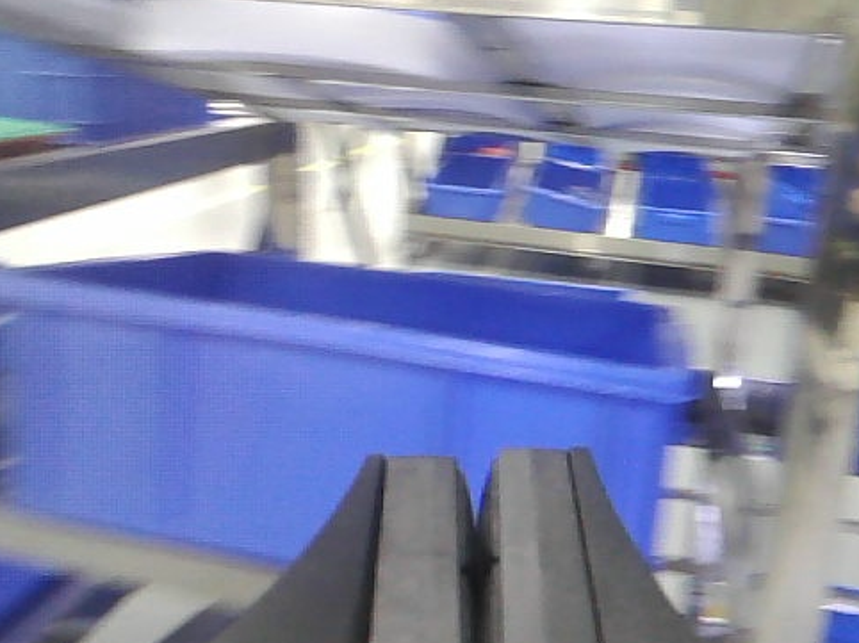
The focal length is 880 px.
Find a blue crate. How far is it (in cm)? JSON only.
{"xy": [200, 398], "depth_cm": 56.8}
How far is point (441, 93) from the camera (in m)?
0.807
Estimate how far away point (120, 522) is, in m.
0.601
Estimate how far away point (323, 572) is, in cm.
9.0
